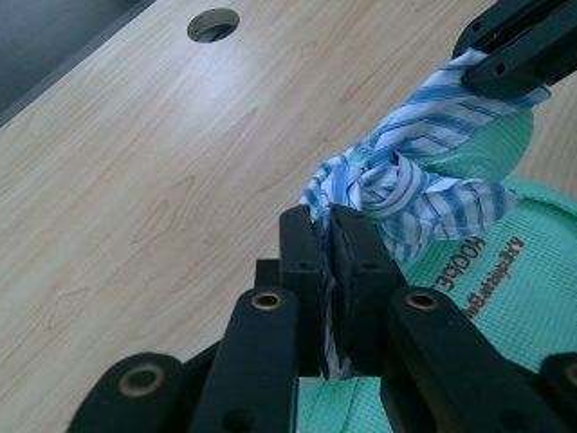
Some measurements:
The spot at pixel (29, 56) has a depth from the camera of 1304 millimetres.
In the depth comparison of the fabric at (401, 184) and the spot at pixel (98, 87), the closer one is the fabric at (401, 184).
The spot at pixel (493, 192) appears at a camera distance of 129 millimetres.
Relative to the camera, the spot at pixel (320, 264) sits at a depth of 78 millimetres.
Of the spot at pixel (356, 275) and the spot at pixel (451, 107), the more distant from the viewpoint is the spot at pixel (451, 107).
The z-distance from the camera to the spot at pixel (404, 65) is 293 millimetres.
